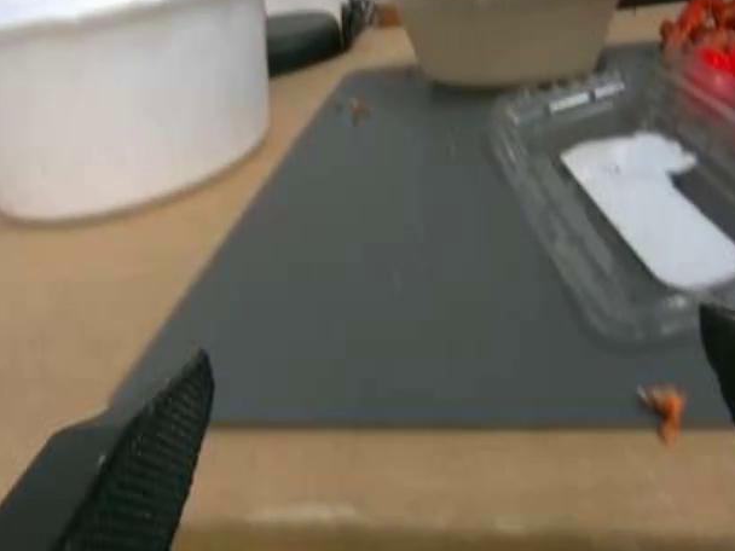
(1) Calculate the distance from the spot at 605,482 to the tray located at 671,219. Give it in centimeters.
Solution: about 12.5 centimeters
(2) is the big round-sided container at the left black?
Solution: no, the container at the left is white.
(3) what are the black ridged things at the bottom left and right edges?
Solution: the gripper's fingers
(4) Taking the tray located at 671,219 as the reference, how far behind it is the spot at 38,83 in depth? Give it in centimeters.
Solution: about 7.1 centimeters
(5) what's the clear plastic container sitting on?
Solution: it's sitting on the dark grey mat.
